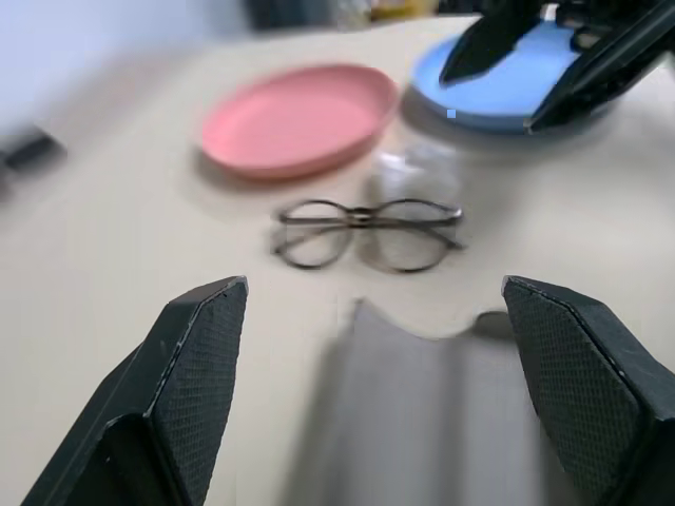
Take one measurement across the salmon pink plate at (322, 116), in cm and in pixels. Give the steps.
Actual size ≈ 18.9 cm
Edges: (203, 149), (397, 96)
Size in pixels = √((397 − 203)² + (149 − 96)²) = 201 px
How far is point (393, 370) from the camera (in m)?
0.211
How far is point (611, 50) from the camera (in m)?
0.170
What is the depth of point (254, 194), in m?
0.356
